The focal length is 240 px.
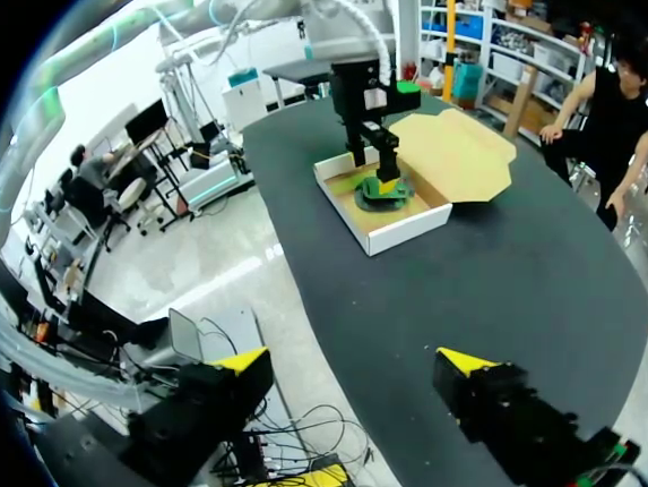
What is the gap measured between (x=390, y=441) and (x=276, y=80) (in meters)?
2.619

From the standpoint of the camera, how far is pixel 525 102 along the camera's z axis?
135.0cm

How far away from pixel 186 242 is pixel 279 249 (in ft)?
2.686

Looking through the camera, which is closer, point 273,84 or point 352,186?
point 352,186

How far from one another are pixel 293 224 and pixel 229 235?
4.188ft

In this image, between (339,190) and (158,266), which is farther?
(158,266)

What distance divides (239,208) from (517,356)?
175.4 centimetres

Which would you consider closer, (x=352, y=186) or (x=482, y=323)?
(x=482, y=323)

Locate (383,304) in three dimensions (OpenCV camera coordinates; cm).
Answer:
(7.3, 7.4, 27.8)

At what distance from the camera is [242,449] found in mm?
631

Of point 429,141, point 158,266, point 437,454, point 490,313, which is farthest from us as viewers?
point 158,266

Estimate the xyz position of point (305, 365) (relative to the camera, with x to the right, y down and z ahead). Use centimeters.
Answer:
(-8.8, 51.8, 92.3)

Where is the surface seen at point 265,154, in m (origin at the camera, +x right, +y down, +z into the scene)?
(-0.153, -0.226, 0.562)

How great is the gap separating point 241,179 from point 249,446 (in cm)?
169.9

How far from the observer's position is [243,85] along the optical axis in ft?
7.355

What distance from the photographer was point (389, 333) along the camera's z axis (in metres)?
0.254

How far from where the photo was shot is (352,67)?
0.669ft

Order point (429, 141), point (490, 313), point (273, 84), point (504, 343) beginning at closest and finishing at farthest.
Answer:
point (504, 343)
point (490, 313)
point (429, 141)
point (273, 84)

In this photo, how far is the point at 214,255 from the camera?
1.430 meters

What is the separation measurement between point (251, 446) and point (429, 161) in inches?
42.26

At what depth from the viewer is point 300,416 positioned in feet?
2.561

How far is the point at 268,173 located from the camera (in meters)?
0.500

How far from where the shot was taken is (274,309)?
3.674ft
